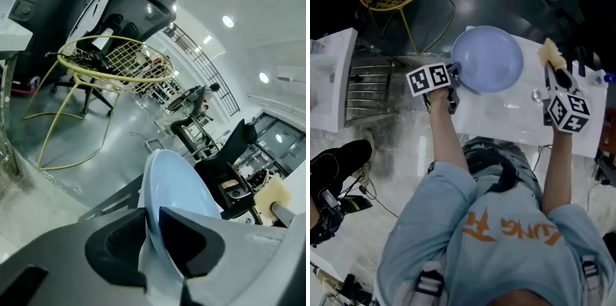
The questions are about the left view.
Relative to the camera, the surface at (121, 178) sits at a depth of 70.9cm.
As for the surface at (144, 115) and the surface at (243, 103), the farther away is the surface at (243, 103).
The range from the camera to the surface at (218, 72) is 397.7cm.
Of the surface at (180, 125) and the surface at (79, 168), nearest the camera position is the surface at (79, 168).
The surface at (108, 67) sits 41.1cm from the camera.
